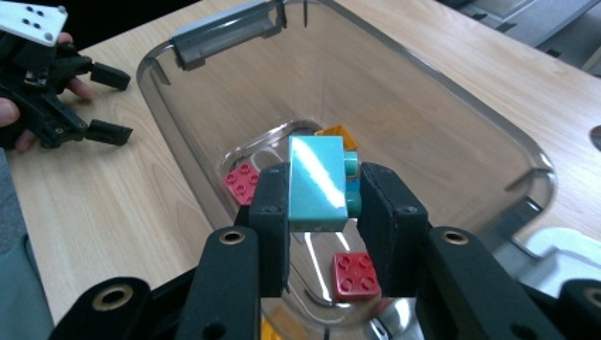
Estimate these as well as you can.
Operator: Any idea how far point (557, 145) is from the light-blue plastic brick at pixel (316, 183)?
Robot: 34.5 cm
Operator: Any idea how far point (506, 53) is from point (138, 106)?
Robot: 47.6 cm
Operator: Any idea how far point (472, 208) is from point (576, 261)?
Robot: 12.1 cm
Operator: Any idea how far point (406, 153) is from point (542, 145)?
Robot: 17.8 cm
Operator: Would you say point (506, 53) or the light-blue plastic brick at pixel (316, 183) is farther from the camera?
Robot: point (506, 53)
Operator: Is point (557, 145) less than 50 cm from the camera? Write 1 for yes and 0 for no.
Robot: 1
